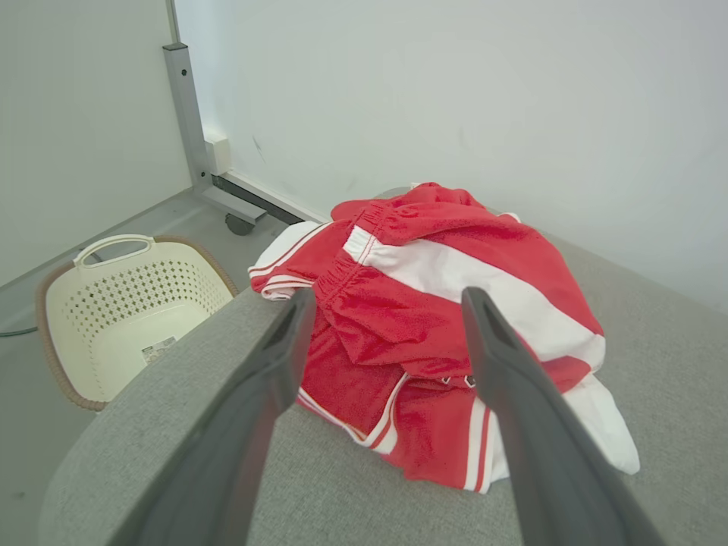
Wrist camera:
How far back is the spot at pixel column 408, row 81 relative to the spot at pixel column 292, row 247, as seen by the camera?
approximately 27.4 cm
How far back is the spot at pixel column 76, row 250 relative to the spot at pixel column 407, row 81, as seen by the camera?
approximately 11.7 cm
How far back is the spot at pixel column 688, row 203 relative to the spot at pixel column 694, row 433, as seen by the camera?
approximately 22.0 cm
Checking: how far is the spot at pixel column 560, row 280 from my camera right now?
approximately 25.1 cm
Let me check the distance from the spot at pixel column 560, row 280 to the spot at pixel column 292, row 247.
approximately 22.3 cm
